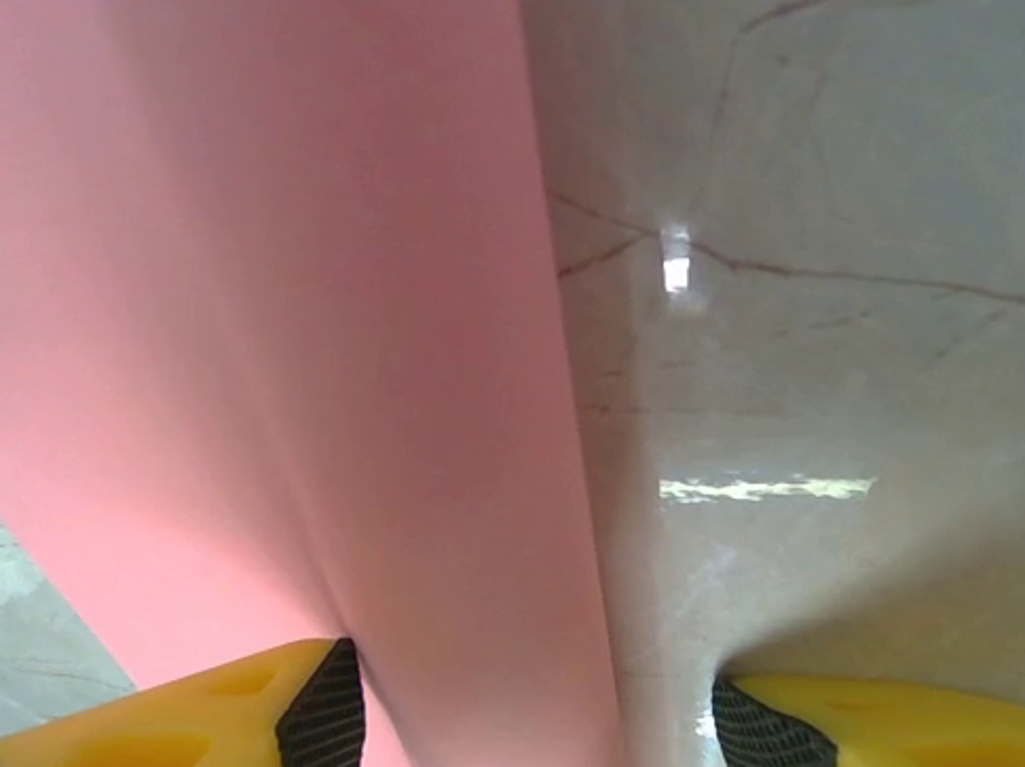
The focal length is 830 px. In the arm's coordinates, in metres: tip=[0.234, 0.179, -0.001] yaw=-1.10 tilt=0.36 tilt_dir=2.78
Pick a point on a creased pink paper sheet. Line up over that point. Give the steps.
Creased pink paper sheet: at (218, 298)
Going straight down, the gripper lands at: (557, 679)
Gap right in the picture ~ -0.027 m
Gap up in the picture ~ 0.048 m
Picture right, in the arm's axes = (cos(yaw), sin(yaw)) = (cos(-1.10), sin(-1.10)) = (0.454, -0.891)
Picture up, in the arm's axes = (-sin(yaw), cos(yaw)) = (0.891, 0.454)
Move = gap right * picture right + gap up * picture up = -0.027 * (0.454, -0.891) + 0.048 * (0.891, 0.454) = (0.031, 0.046) m
New position = tip + move = (0.234, 0.179) + (0.031, 0.046) = (0.265, 0.225) m
Distance to move = sqrt(0.031**2 + 0.046**2) = 0.055 m
Lined up before the move (within 0.02 m)? 0.055 >= 0.02, so no
